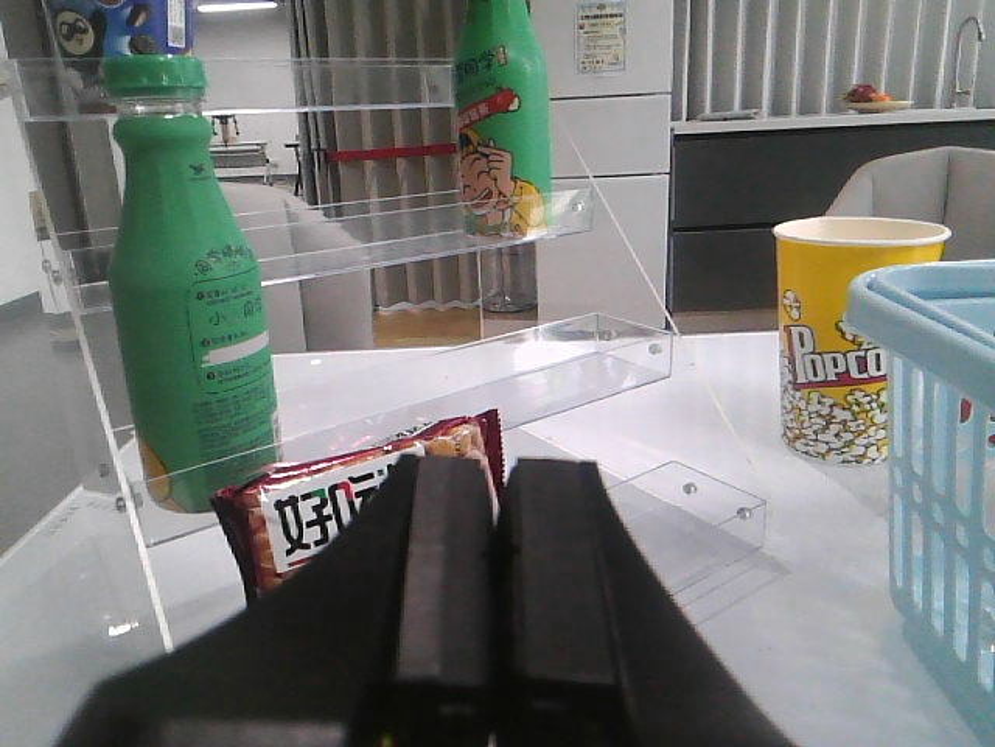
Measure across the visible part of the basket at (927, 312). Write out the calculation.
True span ≈ 19.9 cm
Edges: (920, 265), (920, 657)
Span in the image = 657 - 265 = 392 px
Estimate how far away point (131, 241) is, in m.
0.334
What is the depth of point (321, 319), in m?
1.756
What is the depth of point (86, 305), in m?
0.377
